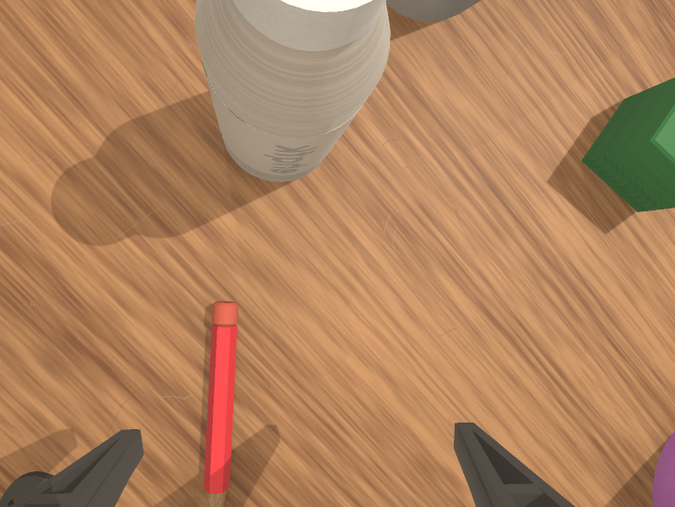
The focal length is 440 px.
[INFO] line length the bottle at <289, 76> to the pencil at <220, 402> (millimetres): 122
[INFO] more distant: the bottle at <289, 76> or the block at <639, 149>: block
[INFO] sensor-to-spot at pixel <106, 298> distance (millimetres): 164
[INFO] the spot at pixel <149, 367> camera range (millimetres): 167
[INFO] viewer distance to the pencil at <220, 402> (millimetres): 163
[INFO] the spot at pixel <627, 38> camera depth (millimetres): 207
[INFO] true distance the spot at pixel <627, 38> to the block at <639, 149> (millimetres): 71
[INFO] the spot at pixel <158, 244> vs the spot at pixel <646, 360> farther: spot at pixel <646, 360>
